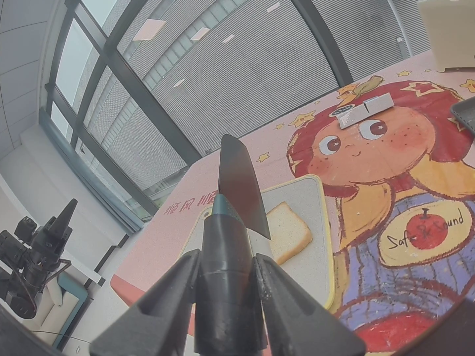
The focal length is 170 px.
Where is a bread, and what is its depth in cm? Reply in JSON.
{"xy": [290, 233], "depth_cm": 18.2}
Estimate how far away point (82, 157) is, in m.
2.499
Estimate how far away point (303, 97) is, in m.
1.167
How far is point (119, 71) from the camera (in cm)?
126.8
